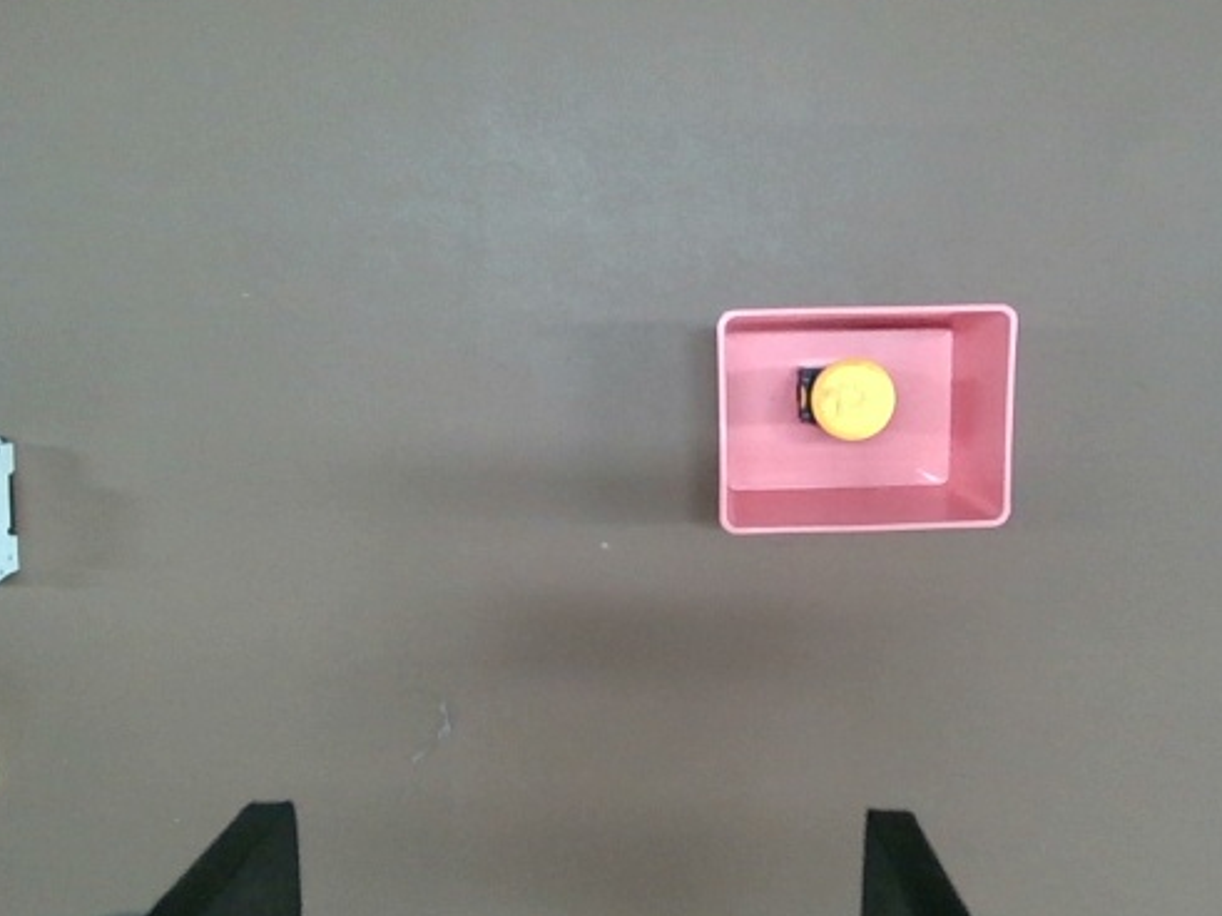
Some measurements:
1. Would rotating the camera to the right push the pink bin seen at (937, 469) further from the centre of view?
no
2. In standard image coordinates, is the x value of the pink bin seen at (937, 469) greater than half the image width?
yes
